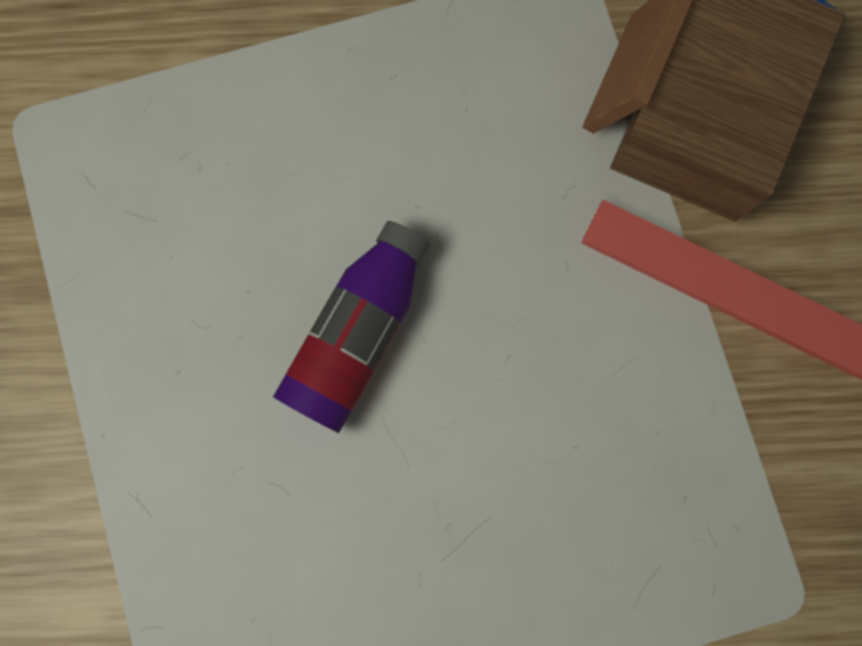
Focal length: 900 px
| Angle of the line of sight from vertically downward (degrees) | 8 |
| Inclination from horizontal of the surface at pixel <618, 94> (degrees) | 74 |
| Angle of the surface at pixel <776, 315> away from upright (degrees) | 90 |
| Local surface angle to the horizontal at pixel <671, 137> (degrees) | 0 |
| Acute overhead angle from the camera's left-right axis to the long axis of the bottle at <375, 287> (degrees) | 61 |
